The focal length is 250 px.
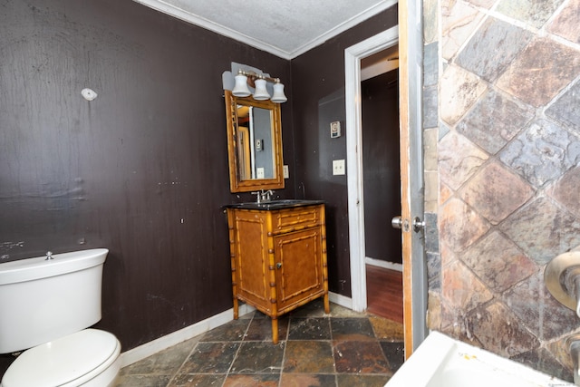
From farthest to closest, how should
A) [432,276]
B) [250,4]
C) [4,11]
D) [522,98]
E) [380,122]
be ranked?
[380,122]
[250,4]
[4,11]
[432,276]
[522,98]

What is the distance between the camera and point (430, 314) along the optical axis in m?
0.81

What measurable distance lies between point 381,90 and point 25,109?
3.10 meters

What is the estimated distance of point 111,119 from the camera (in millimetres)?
1497

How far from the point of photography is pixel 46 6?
1.31 m

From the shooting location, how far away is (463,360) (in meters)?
0.68

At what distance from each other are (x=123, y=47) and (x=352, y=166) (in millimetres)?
1760

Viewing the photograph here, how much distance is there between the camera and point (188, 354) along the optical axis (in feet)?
5.35

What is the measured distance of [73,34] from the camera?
54.4 inches

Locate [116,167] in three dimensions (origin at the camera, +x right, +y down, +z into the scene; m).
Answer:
(-1.06, -0.16, 1.52)

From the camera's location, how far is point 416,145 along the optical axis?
77cm

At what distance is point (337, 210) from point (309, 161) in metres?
0.53

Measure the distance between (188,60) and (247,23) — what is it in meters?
0.53

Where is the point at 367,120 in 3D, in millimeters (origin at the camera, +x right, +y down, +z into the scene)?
(983, -931, 3146)

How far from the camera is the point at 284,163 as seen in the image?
2.39m

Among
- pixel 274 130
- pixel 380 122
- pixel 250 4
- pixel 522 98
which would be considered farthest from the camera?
pixel 380 122

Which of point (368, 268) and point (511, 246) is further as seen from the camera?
point (368, 268)

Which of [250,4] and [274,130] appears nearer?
[250,4]

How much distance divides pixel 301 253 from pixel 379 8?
185cm

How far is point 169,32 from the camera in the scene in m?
1.72

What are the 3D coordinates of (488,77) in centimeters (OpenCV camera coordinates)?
(52, -30, 65)

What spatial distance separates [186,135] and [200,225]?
66 cm

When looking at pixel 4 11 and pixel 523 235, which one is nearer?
pixel 523 235
